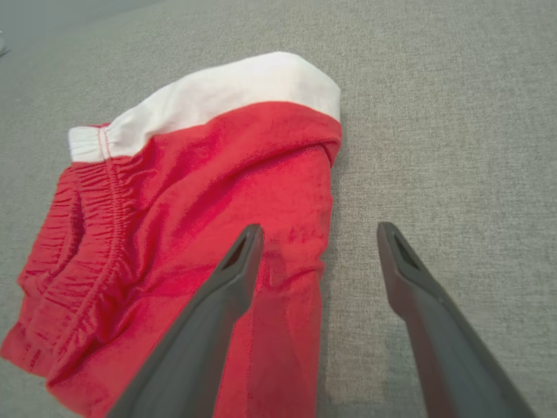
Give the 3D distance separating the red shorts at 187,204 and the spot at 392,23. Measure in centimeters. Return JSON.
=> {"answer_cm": 18.2}
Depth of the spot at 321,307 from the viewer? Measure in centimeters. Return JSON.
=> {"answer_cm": 13.5}
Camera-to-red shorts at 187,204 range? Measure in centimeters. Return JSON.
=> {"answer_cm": 13.7}
